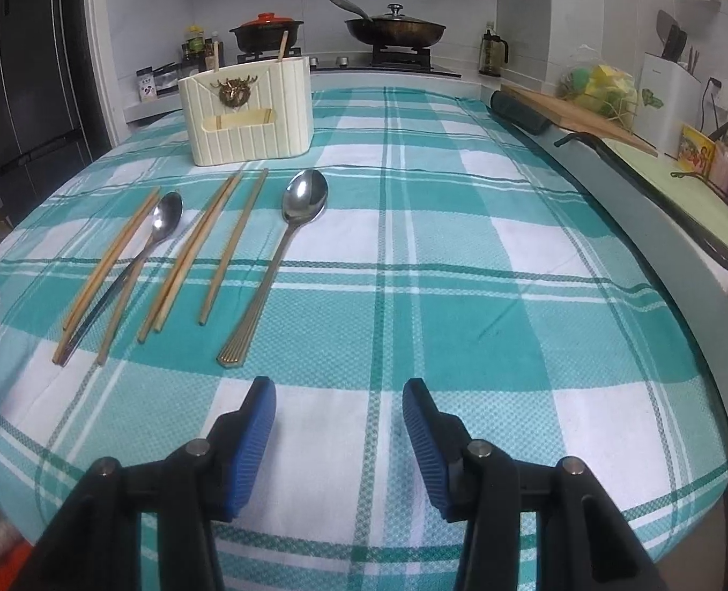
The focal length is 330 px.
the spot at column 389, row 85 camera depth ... 0.692 metres
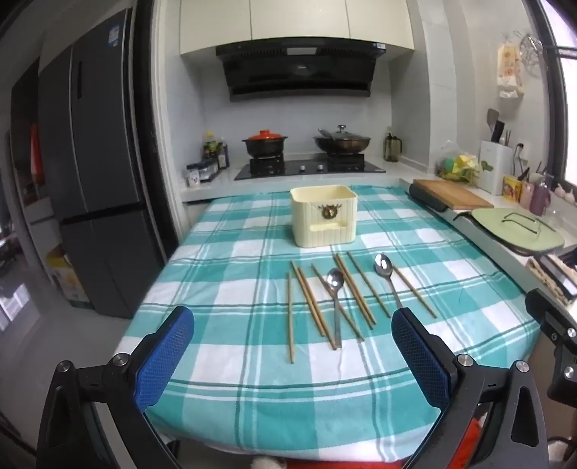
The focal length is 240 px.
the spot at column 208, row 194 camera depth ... 1.016 metres
